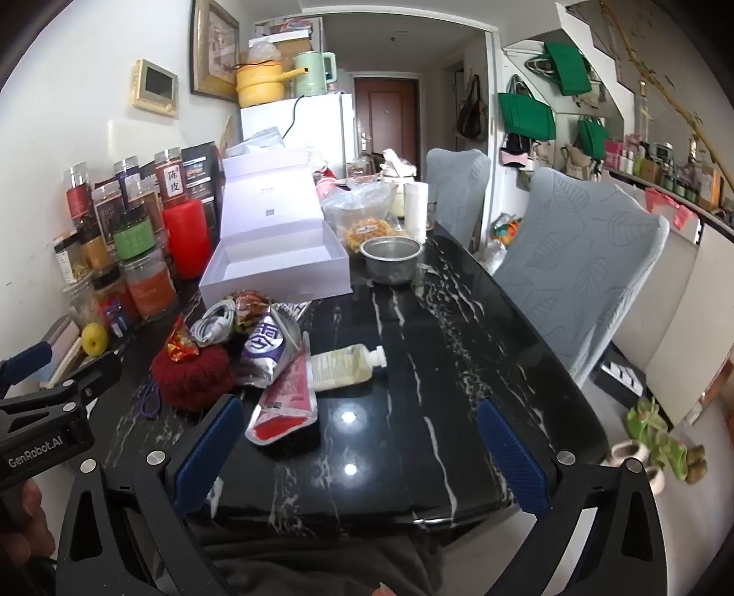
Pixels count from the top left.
- the spot at [425, 80] depth value: 2.778 m
- lens-to-spot at [428, 551] distance: 0.144 m
- real distance the spot at [425, 80] to the spot at [428, 551]: 4.307 m
- additional distance the spot at [349, 70] beyond the spot at [435, 384]: 2.497 m
